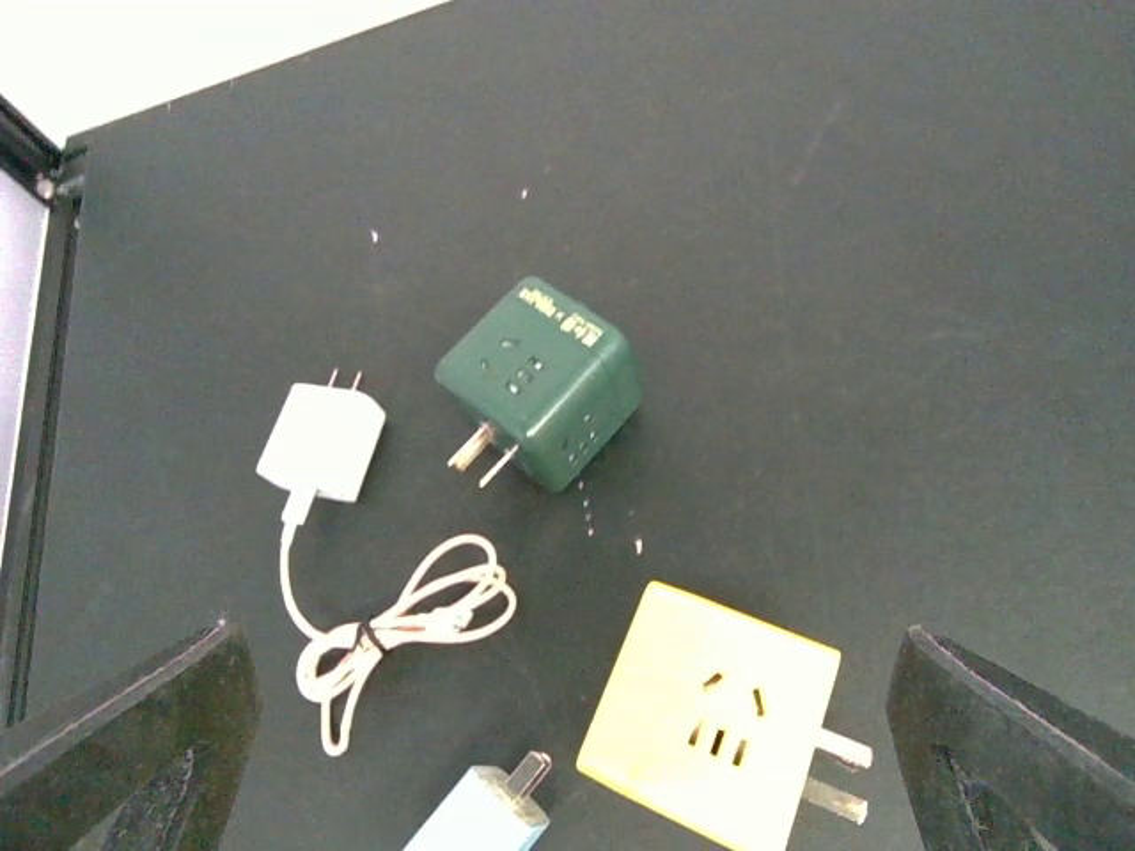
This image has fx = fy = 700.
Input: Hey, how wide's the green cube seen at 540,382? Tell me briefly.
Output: I'd say 7.1 cm.
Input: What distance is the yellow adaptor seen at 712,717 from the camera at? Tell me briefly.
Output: About 19.3 cm.
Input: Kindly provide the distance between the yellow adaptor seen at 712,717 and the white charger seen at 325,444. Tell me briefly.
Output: My estimate is 19.4 cm.
